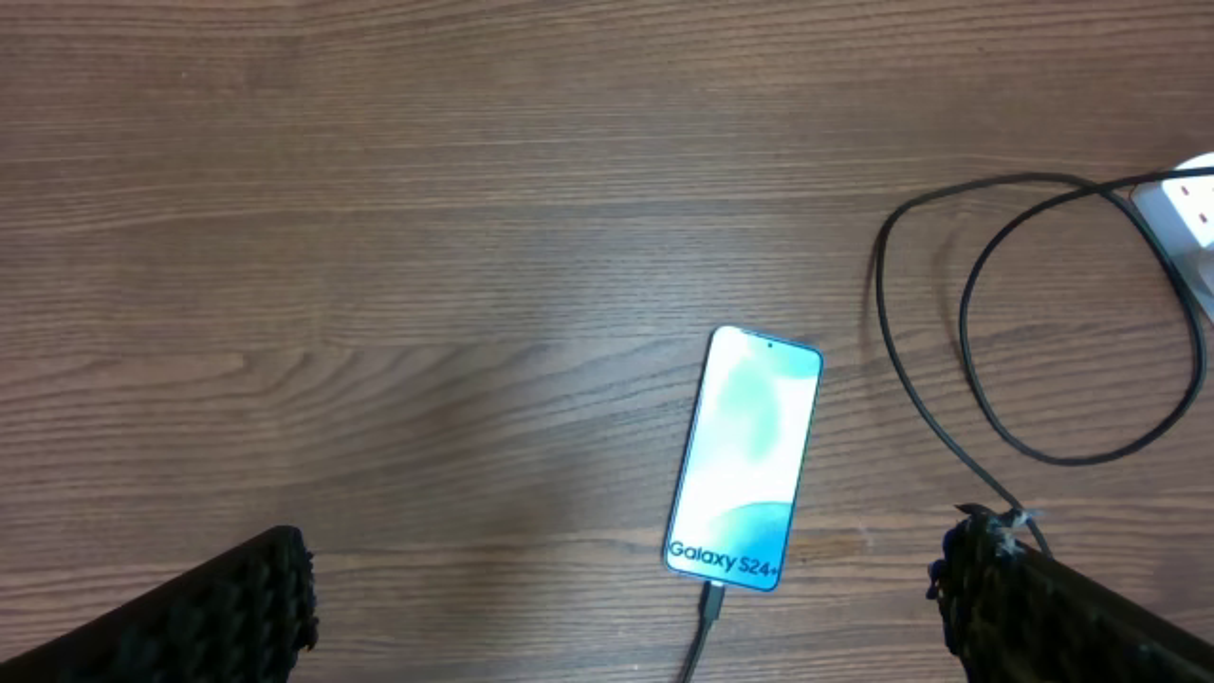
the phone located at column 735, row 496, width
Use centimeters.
Maybe 7.5 cm.
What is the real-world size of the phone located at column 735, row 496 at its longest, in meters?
Probably 0.158 m.
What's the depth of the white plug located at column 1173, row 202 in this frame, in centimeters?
Roughly 42.0 cm from the viewpoint.
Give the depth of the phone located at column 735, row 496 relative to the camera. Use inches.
Depth: 15.3 in.
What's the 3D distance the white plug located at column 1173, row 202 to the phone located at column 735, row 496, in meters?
About 0.366 m apart.
